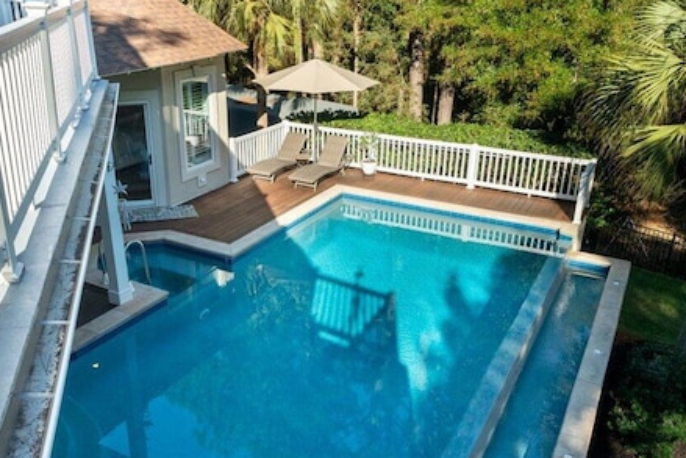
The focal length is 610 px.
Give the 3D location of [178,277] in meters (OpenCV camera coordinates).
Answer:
(-2.95, 0.87, 10.68)

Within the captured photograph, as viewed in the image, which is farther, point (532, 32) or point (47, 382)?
point (532, 32)

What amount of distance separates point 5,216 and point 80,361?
6194 mm

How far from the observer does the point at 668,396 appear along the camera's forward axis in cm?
717

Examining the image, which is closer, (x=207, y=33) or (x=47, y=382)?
(x=47, y=382)

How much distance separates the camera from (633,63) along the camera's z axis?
6750mm

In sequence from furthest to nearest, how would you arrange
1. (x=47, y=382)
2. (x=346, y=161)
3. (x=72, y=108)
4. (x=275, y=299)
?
(x=346, y=161), (x=275, y=299), (x=72, y=108), (x=47, y=382)

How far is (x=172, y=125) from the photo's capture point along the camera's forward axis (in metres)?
12.5

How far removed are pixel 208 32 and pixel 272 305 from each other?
21.7ft

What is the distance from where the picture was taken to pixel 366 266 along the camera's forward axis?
11.5 m

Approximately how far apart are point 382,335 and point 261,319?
1917 mm

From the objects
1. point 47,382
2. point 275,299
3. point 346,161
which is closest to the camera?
point 47,382

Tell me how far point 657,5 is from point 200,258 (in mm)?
8070

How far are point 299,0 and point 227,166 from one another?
4167 mm

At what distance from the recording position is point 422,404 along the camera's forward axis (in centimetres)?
794

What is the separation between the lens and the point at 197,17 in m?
13.4

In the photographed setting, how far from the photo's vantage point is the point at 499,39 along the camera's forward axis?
14474 millimetres

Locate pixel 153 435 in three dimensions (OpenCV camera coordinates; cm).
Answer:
(-228, 248, 717)

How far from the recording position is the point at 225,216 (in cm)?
1260

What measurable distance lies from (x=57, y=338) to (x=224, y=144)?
11648 mm

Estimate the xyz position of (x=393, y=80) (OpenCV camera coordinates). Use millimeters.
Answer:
(1654, -5031, 20772)

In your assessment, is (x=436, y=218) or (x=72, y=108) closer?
(x=72, y=108)

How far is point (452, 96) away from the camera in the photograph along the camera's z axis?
1795cm
